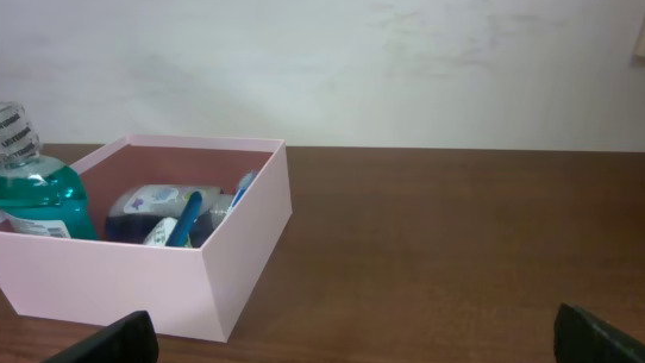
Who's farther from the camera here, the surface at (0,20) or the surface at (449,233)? the surface at (0,20)
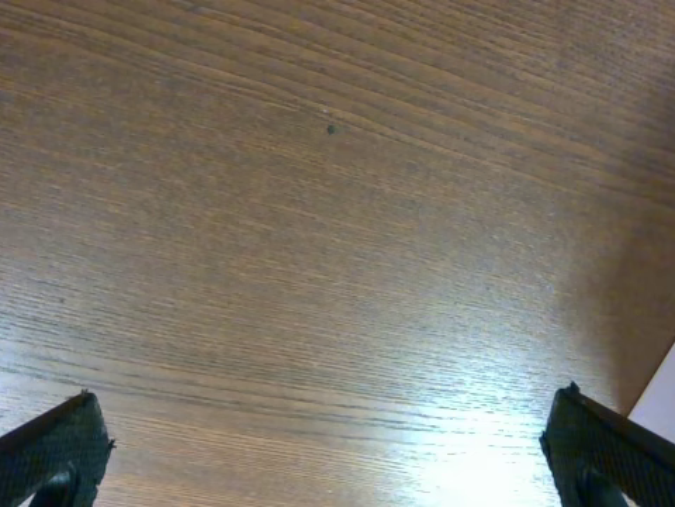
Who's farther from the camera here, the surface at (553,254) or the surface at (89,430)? the surface at (553,254)
